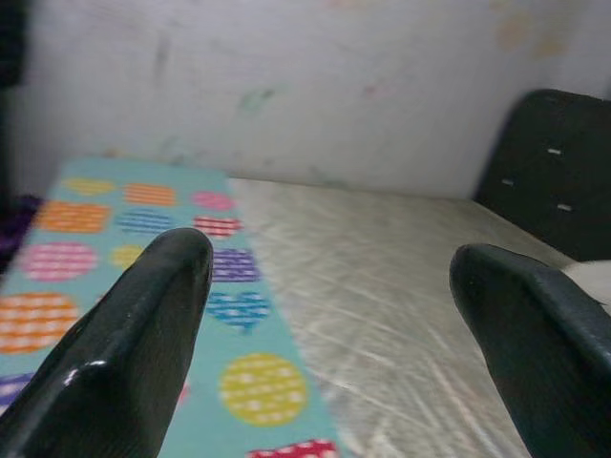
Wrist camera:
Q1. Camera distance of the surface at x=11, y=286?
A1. ~63.9 cm

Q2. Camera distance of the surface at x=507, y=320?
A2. ~7.7 cm

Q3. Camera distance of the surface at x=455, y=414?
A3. ~62.9 cm

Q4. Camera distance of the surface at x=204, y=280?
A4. ~9.6 cm

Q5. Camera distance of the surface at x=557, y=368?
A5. ~6.4 cm

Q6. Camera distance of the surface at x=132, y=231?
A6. ~87.5 cm

